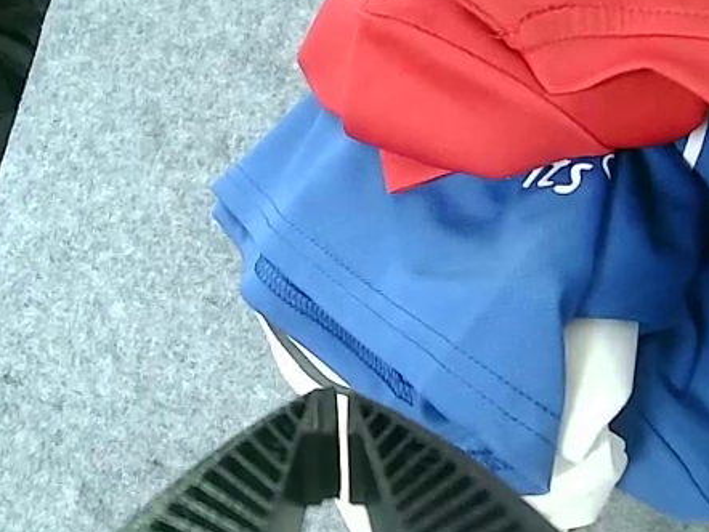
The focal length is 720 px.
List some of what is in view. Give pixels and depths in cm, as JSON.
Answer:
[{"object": "red shirt", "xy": [640, 12], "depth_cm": 19.9}, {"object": "white shirt", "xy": [592, 412], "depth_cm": 19.8}, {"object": "blue shirt", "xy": [512, 284], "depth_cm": 20.1}]

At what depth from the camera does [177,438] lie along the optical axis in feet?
1.129

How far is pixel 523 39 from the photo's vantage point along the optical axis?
20.0cm

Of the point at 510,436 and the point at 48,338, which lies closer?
the point at 510,436

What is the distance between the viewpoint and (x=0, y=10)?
0.544m

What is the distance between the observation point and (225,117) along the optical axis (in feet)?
1.173

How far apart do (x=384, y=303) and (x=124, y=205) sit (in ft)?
0.627

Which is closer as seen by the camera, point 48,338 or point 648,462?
point 648,462

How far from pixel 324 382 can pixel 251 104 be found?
15.0cm

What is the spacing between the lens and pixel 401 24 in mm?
204

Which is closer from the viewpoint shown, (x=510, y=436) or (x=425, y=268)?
(x=510, y=436)

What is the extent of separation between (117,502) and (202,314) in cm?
10.0

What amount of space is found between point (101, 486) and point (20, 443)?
0.194ft

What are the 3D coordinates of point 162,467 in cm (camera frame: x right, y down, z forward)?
(-9.1, 9.5, 34.5)

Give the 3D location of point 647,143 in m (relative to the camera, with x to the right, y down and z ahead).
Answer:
(0.089, -0.037, 0.219)

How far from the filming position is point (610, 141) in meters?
0.215

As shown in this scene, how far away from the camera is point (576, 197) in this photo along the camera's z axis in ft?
0.713

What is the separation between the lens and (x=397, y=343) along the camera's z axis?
8.91 inches
